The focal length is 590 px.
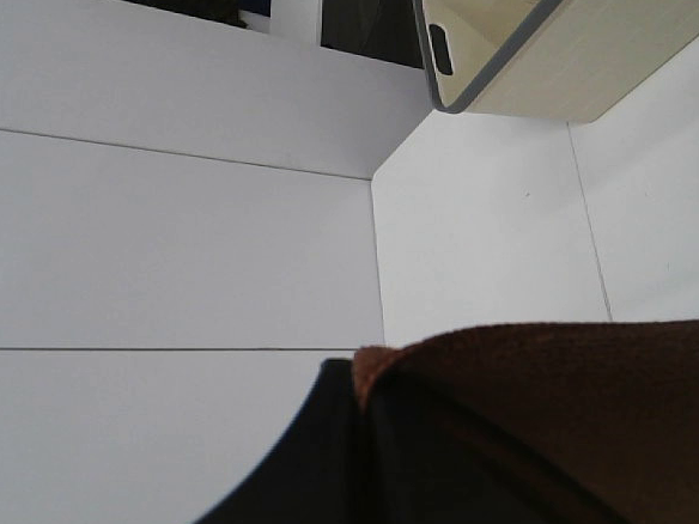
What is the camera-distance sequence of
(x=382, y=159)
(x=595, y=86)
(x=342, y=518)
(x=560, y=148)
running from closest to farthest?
(x=342, y=518) → (x=595, y=86) → (x=560, y=148) → (x=382, y=159)

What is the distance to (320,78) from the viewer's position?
4.410 feet

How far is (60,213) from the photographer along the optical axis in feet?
3.379

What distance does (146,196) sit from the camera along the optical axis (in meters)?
1.094

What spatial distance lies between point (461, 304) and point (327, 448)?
91.0 cm

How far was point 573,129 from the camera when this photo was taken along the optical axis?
762mm

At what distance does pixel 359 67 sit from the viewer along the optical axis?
1402 millimetres

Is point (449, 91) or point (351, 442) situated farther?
point (449, 91)

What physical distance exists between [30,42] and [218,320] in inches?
24.95

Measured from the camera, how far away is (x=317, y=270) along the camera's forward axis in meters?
1.168

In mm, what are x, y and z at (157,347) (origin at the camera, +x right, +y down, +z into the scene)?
(-324, 144, 1010)

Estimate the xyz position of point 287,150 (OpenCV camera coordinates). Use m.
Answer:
(-0.131, -0.237, 1.247)

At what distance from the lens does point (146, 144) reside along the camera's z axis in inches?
44.56

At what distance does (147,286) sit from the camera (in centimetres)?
103.8

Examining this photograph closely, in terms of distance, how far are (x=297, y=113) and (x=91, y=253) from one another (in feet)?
1.716

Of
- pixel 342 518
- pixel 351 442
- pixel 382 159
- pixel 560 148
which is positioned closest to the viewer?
pixel 342 518

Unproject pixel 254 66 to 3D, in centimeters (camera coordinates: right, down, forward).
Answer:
(-20.8, -42.8, 128.5)

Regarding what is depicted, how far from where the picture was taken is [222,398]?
3.325 ft

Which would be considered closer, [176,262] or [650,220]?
[650,220]

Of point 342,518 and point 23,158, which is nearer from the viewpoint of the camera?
point 342,518

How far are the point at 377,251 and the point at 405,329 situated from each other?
20.6 cm

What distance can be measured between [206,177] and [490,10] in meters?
0.621

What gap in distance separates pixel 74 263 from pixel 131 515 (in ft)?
1.355
